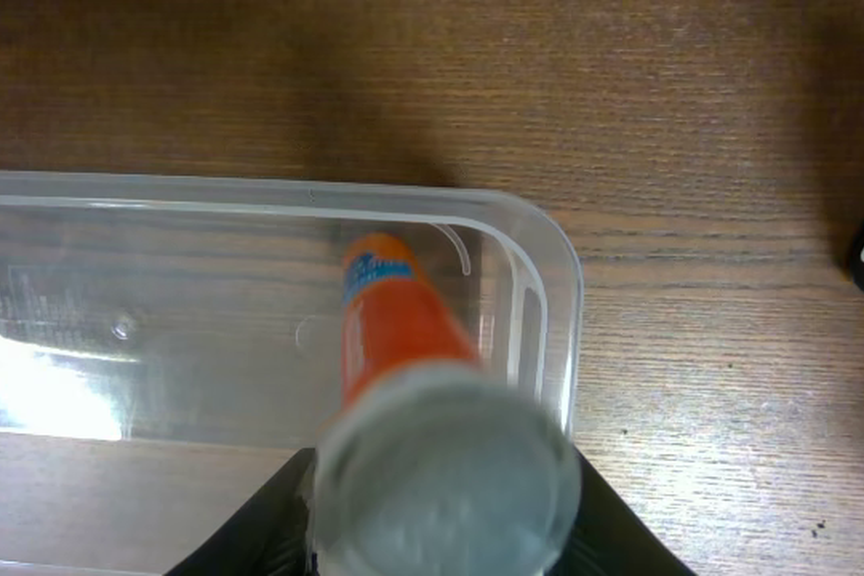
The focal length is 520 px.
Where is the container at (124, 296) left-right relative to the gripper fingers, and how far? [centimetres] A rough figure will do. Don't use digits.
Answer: twelve centimetres to the left
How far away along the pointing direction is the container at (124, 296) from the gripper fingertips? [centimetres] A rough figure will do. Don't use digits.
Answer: twelve centimetres
